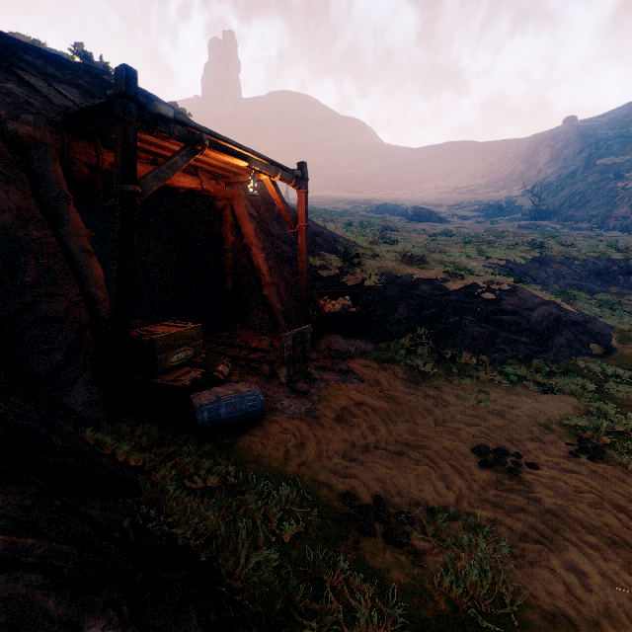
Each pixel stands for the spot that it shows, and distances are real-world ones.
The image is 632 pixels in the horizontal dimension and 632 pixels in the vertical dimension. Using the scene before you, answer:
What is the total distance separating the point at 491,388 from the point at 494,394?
0.33 metres

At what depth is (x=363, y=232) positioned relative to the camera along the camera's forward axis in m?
30.4

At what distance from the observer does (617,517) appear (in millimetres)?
3619

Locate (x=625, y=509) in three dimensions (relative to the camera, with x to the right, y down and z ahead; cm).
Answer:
(368, 229, 375)

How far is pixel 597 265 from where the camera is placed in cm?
1989

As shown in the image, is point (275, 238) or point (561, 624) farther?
point (275, 238)

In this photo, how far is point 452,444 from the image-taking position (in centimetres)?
494

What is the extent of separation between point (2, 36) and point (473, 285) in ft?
46.9

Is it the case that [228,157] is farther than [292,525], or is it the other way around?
[228,157]

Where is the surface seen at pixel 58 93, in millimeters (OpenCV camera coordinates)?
(-5247, -4542, 6445)

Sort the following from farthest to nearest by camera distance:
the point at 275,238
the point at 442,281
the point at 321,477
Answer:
the point at 275,238
the point at 442,281
the point at 321,477

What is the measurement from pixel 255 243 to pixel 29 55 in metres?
6.87

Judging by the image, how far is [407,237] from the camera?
99.5ft

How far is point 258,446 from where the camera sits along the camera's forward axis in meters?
4.47

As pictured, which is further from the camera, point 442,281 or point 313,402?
point 442,281

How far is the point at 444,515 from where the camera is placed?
11.3 ft

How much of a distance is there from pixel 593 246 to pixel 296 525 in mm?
31090

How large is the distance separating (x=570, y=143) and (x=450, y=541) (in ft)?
294

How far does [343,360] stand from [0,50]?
10166mm

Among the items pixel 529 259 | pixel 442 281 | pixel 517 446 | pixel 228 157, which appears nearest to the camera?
pixel 517 446

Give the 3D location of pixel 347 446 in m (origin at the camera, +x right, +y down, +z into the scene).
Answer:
(0.46, 1.95, 4.71)

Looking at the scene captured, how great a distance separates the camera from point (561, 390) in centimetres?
711

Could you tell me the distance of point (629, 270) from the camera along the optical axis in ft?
63.6
